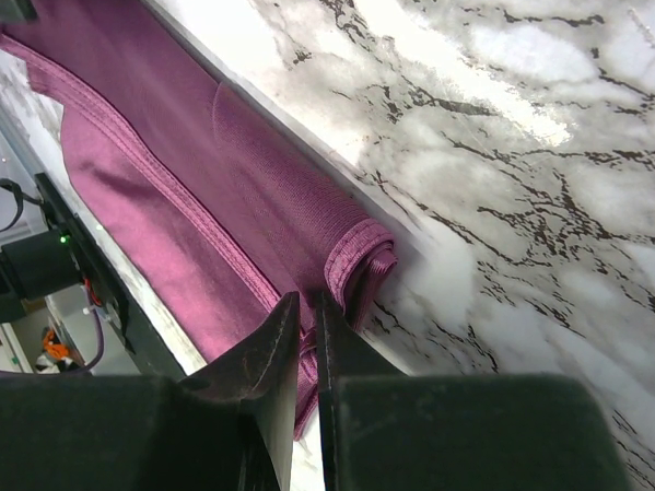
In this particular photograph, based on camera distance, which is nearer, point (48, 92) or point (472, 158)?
point (472, 158)

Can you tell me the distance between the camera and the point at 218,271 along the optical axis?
20.8 centimetres

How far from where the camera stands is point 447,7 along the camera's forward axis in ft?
0.28

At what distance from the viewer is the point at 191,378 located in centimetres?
7.8

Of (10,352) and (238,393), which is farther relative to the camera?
(10,352)

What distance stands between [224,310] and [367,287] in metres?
0.12

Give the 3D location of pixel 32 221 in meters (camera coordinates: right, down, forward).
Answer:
(-0.365, -0.030, 0.525)

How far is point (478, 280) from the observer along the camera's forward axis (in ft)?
0.35

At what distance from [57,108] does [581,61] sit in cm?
36.3

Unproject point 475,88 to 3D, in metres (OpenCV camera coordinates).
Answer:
(0.031, -0.033, 0.089)

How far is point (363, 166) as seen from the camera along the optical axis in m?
0.12

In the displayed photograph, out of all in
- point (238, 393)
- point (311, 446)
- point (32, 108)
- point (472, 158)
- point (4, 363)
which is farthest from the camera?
point (4, 363)

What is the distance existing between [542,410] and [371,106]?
92mm

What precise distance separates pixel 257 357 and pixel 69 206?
434 mm

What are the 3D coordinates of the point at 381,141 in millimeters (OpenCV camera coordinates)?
(14, -27, 112)

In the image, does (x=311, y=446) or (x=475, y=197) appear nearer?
(x=475, y=197)

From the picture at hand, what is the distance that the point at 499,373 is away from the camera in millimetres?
112

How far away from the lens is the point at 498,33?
81 millimetres

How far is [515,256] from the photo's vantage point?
9.6 centimetres

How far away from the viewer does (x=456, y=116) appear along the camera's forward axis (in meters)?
0.09

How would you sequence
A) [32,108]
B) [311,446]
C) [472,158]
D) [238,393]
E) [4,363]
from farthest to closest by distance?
[4,363]
[32,108]
[311,446]
[472,158]
[238,393]

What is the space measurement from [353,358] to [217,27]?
0.12m

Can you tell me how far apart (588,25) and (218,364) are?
9.1 cm
